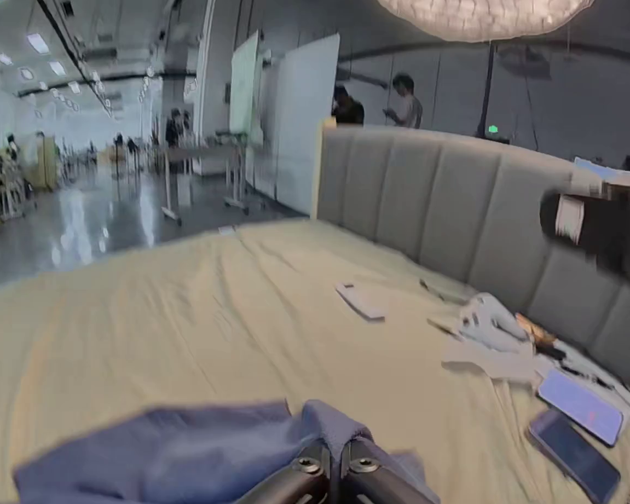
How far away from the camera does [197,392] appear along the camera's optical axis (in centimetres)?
34.9

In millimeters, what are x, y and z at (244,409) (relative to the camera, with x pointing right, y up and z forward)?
(-85, -180, 325)

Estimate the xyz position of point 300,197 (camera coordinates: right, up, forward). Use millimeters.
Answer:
(-154, 565, 3195)

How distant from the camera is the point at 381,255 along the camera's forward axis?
82.9 centimetres

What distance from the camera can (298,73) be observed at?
9.751 feet

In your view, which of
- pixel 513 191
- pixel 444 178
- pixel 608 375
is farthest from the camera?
pixel 444 178

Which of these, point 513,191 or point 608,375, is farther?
point 513,191

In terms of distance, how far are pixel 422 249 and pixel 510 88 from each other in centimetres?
615.7

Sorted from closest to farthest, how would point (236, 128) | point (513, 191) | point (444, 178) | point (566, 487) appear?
point (566, 487) → point (513, 191) → point (444, 178) → point (236, 128)

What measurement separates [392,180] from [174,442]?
0.781 metres

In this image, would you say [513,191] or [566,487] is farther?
[513,191]

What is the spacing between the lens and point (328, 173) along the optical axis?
1066mm

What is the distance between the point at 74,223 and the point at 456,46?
720.0 cm

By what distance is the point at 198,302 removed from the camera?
56.0 cm

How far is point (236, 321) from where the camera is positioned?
50.9 cm

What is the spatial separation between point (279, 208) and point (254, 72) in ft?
5.773

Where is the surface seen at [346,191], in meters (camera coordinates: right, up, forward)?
(0.098, 0.196, 1.000)

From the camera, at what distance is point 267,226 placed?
105.9 cm

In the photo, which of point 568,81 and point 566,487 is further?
point 568,81

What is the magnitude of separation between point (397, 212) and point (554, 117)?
568.1 centimetres

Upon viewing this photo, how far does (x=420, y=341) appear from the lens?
48.5cm

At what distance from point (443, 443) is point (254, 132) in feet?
12.352

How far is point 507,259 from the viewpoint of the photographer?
0.592 metres
